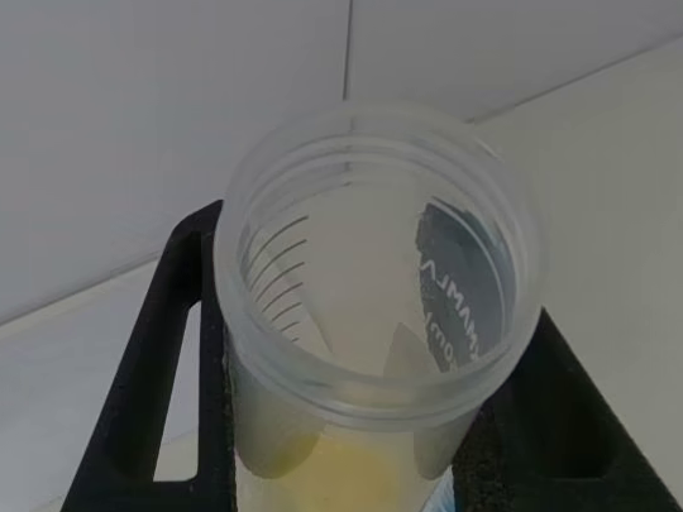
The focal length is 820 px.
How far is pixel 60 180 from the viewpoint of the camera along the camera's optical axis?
15.54 inches

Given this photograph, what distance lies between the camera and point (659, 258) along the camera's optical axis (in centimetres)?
49.1

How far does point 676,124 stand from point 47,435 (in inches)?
18.28

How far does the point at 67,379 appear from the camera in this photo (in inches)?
15.54

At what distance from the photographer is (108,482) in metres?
0.076

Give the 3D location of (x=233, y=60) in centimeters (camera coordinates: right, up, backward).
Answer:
(-5.7, 10.1, -41.8)

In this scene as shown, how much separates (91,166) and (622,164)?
13.55 inches

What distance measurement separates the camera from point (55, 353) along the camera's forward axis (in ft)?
1.332

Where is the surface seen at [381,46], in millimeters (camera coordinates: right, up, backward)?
(22, 122, -478)

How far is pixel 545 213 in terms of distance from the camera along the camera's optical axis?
51.3 centimetres

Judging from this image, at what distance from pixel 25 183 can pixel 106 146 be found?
0.044 meters

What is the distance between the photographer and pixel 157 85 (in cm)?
39.8

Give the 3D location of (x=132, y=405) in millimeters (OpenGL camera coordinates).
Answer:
(-23, -16, -86)

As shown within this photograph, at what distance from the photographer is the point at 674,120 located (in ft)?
1.956

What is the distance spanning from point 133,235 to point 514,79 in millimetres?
290

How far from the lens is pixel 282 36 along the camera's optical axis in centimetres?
42.9
